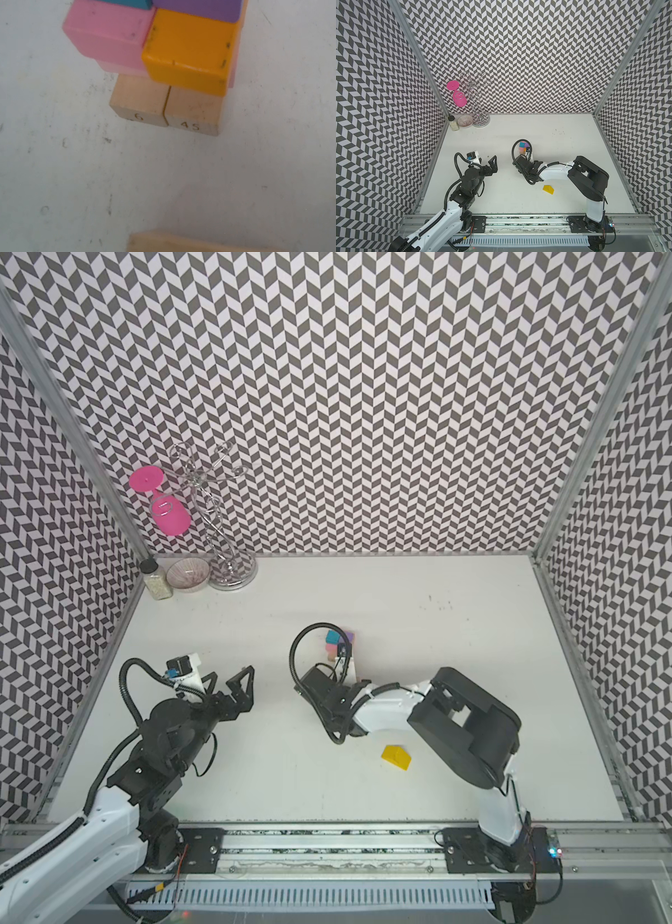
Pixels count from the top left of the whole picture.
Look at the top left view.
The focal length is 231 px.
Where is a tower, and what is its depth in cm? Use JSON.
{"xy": [177, 79], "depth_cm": 8.4}
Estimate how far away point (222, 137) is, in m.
0.111
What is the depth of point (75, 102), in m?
0.119
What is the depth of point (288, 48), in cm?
12.3
